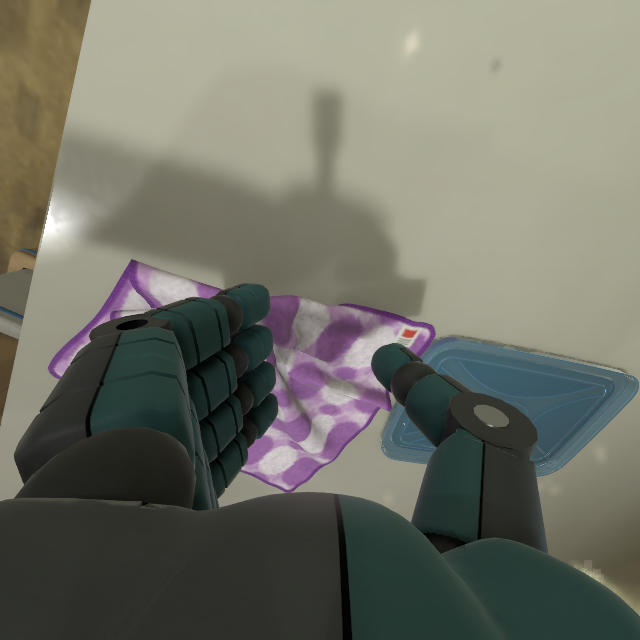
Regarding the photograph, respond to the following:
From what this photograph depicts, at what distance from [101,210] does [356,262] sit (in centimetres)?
20.7

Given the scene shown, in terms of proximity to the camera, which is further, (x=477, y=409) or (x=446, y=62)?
(x=446, y=62)

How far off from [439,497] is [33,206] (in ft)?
5.564

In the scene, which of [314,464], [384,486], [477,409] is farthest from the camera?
[384,486]

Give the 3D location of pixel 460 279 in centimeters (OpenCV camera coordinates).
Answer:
(13.1, -3.8, 22.7)

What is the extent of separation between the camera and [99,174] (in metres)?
0.179

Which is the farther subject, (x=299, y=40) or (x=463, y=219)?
(x=463, y=219)

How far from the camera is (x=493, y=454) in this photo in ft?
0.276

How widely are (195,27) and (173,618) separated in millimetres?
249

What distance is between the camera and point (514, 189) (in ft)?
0.643

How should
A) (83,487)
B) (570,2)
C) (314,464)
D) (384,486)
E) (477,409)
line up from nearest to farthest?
(83,487) → (477,409) → (570,2) → (314,464) → (384,486)

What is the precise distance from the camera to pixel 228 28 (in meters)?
0.150

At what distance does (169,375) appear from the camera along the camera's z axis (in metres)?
0.064

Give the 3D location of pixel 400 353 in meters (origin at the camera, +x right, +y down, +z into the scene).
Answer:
(0.050, 0.021, 0.153)

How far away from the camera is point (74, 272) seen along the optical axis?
209mm

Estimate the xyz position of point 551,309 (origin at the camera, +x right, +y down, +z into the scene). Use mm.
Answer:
(232, -11, 245)

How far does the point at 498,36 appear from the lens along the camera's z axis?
15.7cm

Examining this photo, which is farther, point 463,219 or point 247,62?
point 463,219

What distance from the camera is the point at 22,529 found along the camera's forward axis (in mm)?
28

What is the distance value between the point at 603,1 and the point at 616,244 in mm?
172

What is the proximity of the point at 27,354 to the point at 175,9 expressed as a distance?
0.314m

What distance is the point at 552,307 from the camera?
0.244 metres

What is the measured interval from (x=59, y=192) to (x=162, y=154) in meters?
0.086
